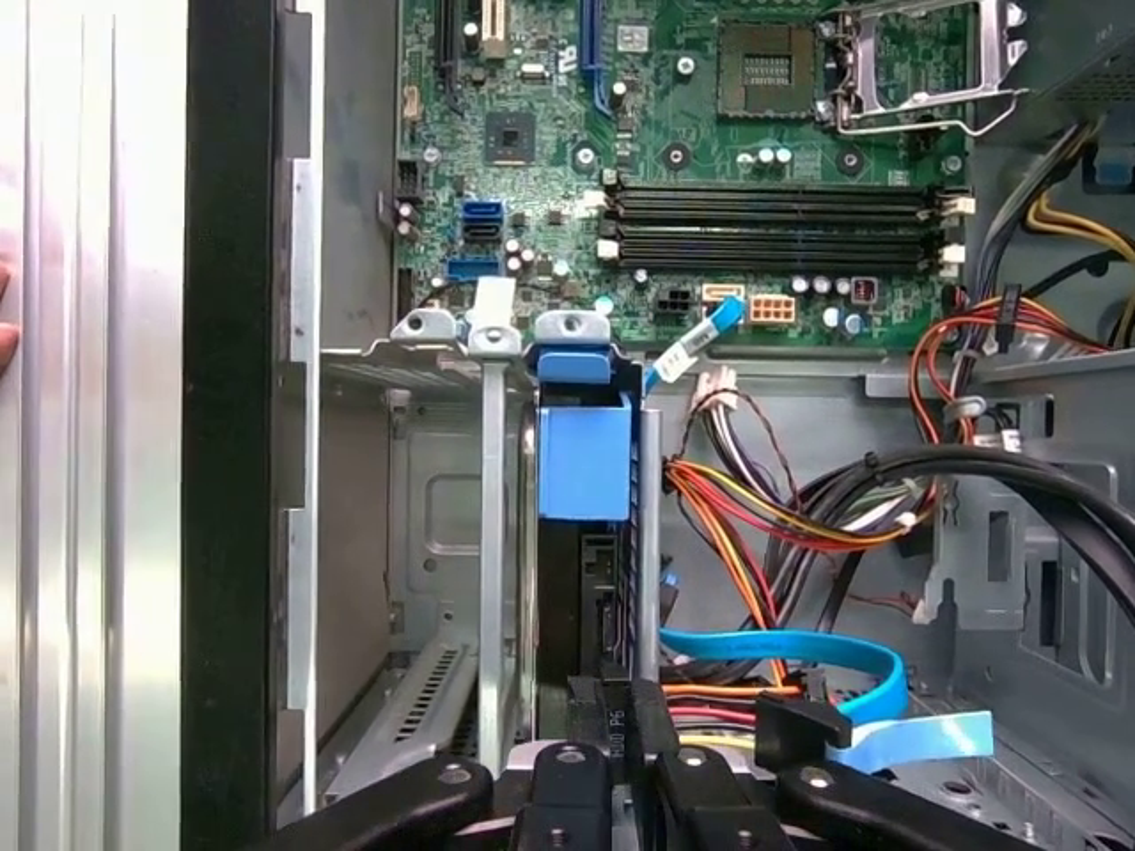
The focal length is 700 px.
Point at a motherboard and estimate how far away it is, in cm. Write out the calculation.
Position in the image: (635, 158)
Edge pixels: (400, 171), (965, 175)
Span in pixels = sqrt((965 - 400)**2 + (175 - 171)**2) = 565 px
Real span ~ 24.0 cm
Distance from the camera = focal length * real span / span in pixels = 700 * 24.0 / 565 = 29.7 cm
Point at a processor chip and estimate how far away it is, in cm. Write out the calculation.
Position in the image: (767, 61)
Edge pixels: (719, 70), (814, 70)
Span in pixels = 814 - 719 = 95 px
Real span ~ 4.1 cm
Distance from the camera = focal length * real span / span in pixels = 700 * 4.1 / 95 = 30.2 cm
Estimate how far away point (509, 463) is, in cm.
16.8
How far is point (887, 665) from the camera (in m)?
0.160
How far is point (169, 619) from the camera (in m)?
0.325
